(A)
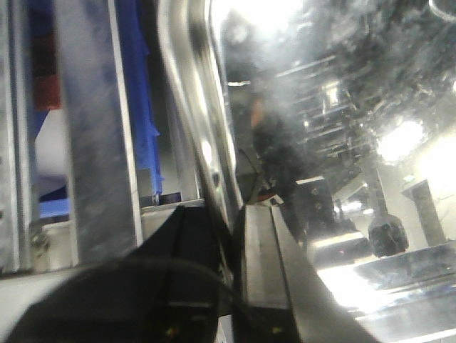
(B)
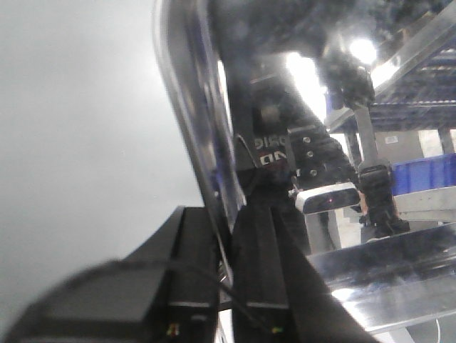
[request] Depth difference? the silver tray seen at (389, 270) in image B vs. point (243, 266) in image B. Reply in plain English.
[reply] 152 mm farther.
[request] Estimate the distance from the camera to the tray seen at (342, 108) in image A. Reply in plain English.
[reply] 228 mm or so.
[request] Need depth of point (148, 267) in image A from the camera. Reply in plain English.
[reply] 76 mm or so.
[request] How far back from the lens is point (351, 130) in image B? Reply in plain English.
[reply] 214 mm.
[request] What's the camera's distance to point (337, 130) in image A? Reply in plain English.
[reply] Around 233 mm.
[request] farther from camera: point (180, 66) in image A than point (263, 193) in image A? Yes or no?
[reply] No.
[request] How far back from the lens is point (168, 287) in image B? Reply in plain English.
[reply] Maybe 76 mm.
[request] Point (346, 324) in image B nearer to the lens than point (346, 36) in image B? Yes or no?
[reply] Yes.
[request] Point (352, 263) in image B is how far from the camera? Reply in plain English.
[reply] It's roughly 233 mm from the lens.
